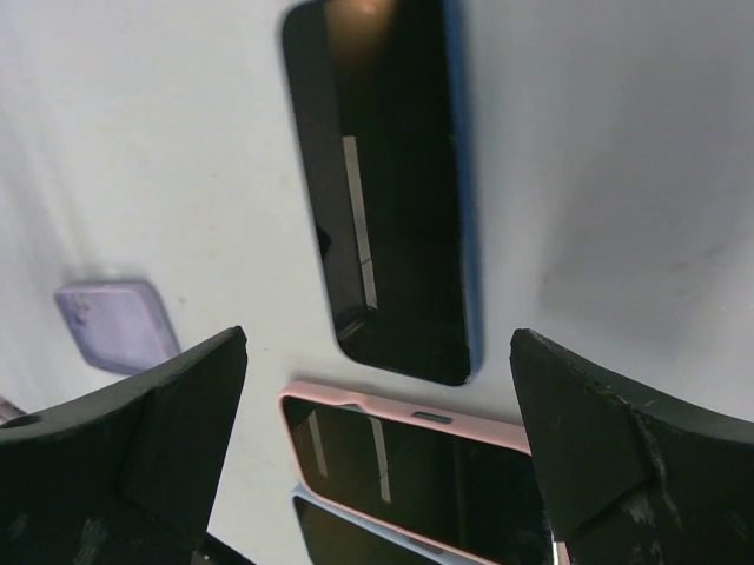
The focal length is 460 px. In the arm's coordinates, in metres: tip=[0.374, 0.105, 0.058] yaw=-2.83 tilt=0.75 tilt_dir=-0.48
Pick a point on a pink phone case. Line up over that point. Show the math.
Pink phone case: at (493, 432)
Spot straight below the gripper: (426, 303)
Error right in the image ≈ 0.029 m
Error up in the image ≈ -0.050 m
Image right, in the arm's axes = (cos(yaw), sin(yaw)) = (cos(-2.83), sin(-2.83)) = (-0.952, -0.307)
Image up, in the arm's axes = (-sin(yaw), cos(yaw)) = (0.307, -0.952)
Move = error right × image right + error up × image up = 0.029 × (-0.952, -0.307) + (-0.050) × (0.307, -0.952) = (-0.043, 0.039) m
Target = tip + move = (0.374, 0.105) + (-0.043, 0.039) = (0.331, 0.144) m
Length of the move = √((-0.043)² + 0.039²) = 0.058 m
Lined up already (within 0.02 m)? 0.058 ≥ 0.02, so no
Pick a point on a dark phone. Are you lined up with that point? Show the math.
Dark phone: at (370, 79)
Spot straight below the gripper: (426, 303)
Error right in the image ≈ -0.021 m
Error up in the image ≈ 0.078 m
Image right, in the arm's axes = (cos(yaw), sin(yaw)) = (cos(-2.83), sin(-2.83)) = (-0.952, -0.307)
Image up, in the arm's axes = (-sin(yaw), cos(yaw)) = (0.307, -0.952)
Move = error right × image right + error up × image up = -0.021 × (-0.952, -0.307) + 0.078 × (0.307, -0.952) = (0.044, -0.068) m
Target = tip + move = (0.374, 0.105) + (0.044, -0.068) = (0.418, 0.037) m
Length of the move = √(0.044² + (-0.068)²) = 0.081 m
Lined up (within 0.02 m)? 0.081 ≥ 0.02, so no
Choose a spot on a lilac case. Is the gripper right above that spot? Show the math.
Lilac case: at (116, 320)
Spot straight below the gripper: (426, 303)
Error right in the image ≈ -0.278 m
Error up in the image ≈ -0.085 m
Image right, in the arm's axes = (cos(yaw), sin(yaw)) = (cos(-2.83), sin(-2.83)) = (-0.952, -0.307)
Image up, in the arm's axes = (-sin(yaw), cos(yaw)) = (0.307, -0.952)
Move = error right × image right + error up × image up = -0.278 × (-0.952, -0.307) + (-0.085) × (0.307, -0.952) = (0.239, 0.166) m
Target = tip + move = (0.374, 0.105) + (0.239, 0.166) = (0.613, 0.271) m
Length of the move = √(0.239² + 0.166²) = 0.291 m
Lined up (within 0.02 m)? 0.291 ≥ 0.02, so no
